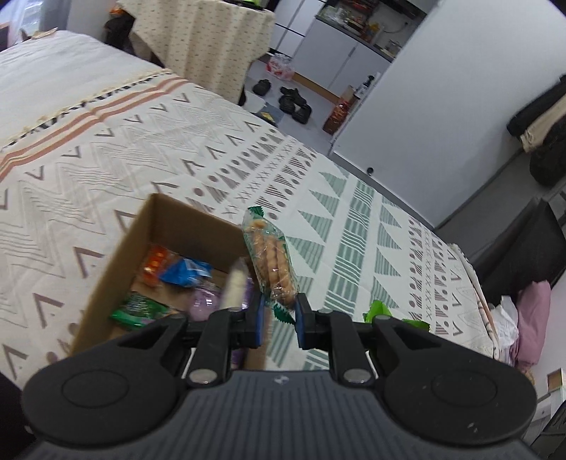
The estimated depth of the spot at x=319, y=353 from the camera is 32.1 cm.
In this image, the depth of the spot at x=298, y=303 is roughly 12.3 cm.
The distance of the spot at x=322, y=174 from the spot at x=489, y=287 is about 60.7 cm.
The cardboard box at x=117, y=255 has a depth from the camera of 19.5 cm.
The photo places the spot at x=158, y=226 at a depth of 27.6 cm.
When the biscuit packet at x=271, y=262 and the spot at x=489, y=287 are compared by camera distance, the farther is the spot at x=489, y=287.
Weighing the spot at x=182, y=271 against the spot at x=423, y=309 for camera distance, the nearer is the spot at x=182, y=271.
